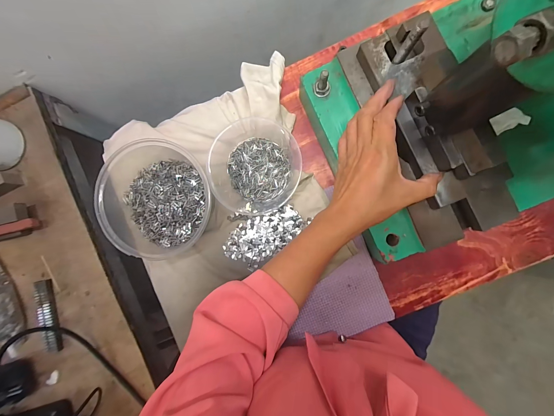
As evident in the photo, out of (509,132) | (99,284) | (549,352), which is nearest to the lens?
(509,132)

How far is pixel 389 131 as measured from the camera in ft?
0.752

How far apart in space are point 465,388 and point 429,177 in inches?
48.33

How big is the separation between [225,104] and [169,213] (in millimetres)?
182

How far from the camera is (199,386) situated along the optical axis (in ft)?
0.703

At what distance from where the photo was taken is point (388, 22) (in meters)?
0.346

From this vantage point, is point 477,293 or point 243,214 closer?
point 243,214

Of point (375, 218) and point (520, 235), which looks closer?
point (375, 218)

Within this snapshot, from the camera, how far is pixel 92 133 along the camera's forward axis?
42.2cm

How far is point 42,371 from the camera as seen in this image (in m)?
0.325

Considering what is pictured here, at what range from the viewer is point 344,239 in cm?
24.1

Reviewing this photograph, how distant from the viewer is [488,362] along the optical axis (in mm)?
988

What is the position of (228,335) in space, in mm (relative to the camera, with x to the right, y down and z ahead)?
(-49, 129, 243)

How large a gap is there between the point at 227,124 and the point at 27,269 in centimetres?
33.8

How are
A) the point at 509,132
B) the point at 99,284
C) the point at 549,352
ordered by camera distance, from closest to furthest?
the point at 509,132 < the point at 99,284 < the point at 549,352

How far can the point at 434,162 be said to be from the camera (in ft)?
0.842

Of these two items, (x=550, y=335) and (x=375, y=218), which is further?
(x=550, y=335)

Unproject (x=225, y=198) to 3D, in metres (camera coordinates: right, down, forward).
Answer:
(-0.076, -0.014, 0.351)

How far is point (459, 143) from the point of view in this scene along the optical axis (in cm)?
22.6

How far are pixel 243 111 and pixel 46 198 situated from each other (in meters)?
0.297

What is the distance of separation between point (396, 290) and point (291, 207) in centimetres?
19.0

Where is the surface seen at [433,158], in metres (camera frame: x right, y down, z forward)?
(0.167, -0.053, 0.256)

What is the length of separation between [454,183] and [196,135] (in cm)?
33.6
